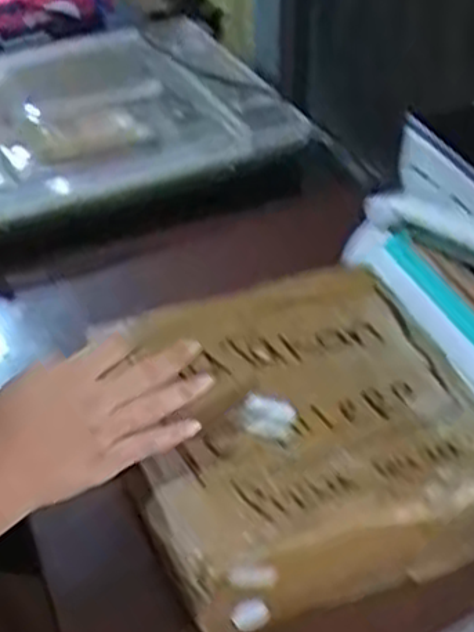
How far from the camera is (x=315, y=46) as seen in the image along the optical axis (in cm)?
173.6

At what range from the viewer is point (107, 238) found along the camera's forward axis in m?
1.067

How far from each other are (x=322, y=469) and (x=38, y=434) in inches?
8.38

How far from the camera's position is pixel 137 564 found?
667mm

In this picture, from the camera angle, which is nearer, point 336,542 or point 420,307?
point 336,542

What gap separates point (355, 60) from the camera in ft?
5.693

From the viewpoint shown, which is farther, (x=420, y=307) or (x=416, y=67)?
(x=416, y=67)

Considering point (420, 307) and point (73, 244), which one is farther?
point (73, 244)

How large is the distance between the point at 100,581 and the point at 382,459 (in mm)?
219

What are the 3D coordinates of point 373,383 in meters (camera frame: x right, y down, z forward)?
(0.106, 0.053, 0.759)

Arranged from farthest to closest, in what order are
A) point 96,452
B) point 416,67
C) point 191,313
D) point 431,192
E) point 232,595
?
1. point 416,67
2. point 431,192
3. point 191,313
4. point 232,595
5. point 96,452

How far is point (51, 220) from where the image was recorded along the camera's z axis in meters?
1.038

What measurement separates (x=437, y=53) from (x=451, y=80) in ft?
0.172

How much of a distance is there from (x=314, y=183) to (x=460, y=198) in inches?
11.04

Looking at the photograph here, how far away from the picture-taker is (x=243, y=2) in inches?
67.57

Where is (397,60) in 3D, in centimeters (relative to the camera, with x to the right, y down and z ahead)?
(26.6, -42.4, 170.6)

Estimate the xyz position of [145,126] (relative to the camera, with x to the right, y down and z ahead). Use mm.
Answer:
(-115, -234, 1233)

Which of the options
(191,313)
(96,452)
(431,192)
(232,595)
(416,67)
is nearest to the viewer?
(96,452)

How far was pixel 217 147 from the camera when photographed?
1.118 meters

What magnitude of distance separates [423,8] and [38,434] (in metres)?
1.305

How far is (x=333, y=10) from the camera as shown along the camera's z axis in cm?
171.3

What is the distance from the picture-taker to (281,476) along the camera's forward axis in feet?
2.206

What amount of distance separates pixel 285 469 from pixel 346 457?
0.151 feet
